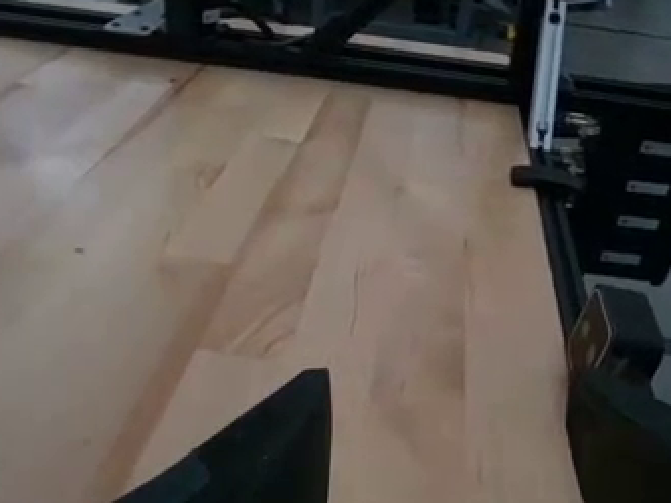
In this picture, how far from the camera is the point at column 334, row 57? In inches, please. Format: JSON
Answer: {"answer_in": 27.9}
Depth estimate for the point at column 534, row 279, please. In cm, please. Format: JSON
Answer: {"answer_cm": 41.7}
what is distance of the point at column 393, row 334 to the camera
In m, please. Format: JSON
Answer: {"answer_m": 0.365}
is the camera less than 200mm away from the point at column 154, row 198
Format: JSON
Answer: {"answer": false}
